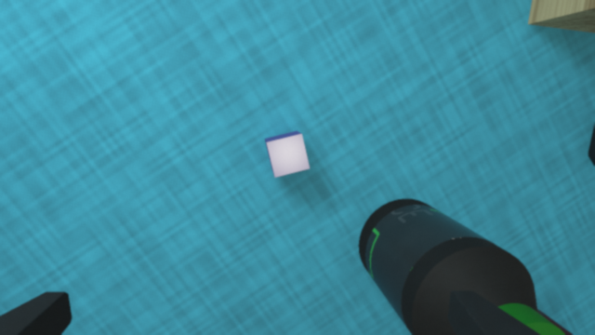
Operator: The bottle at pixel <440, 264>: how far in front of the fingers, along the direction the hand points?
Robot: Approx. 61 millimetres
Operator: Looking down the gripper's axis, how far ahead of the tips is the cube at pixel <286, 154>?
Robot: Approx. 119 millimetres
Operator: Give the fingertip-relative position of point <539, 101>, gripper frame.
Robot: Right by 158 millimetres, up by 37 millimetres and forward by 161 millimetres
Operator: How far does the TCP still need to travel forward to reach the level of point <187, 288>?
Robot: Approx. 124 millimetres
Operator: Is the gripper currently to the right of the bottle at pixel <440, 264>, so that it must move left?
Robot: Nope
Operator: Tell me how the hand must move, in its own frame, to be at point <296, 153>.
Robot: Right by 9 millimetres, up by 14 millimetres and forward by 120 millimetres
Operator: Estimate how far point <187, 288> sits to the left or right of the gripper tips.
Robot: Left by 55 millimetres
